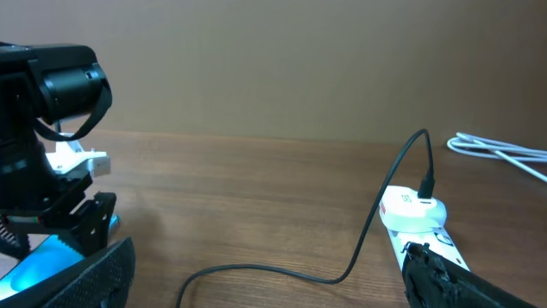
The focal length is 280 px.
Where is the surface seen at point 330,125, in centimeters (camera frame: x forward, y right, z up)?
(62.5, 12.7, 6.3)

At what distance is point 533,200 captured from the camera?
0.44 meters

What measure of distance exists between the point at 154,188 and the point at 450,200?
1.544 feet

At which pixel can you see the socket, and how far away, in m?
(420, 214), 0.322 m

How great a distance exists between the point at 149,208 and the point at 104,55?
39.6cm

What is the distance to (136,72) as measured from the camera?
0.61 meters

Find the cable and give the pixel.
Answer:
[294,274]

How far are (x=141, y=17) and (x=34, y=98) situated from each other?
0.40m

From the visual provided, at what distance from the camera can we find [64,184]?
0.27 m

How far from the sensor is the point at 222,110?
630mm

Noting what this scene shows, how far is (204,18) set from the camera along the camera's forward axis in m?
0.55

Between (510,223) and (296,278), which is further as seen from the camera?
(510,223)

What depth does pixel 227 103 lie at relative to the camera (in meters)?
0.62

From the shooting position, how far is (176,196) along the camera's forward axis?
43.5 centimetres

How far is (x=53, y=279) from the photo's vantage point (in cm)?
6.5

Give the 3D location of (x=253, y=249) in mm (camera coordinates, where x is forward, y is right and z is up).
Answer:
(339, -25, -116)

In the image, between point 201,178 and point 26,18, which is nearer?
point 201,178

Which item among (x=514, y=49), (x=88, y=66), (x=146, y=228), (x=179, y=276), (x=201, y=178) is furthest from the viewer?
(x=514, y=49)

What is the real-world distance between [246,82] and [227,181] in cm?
23.4
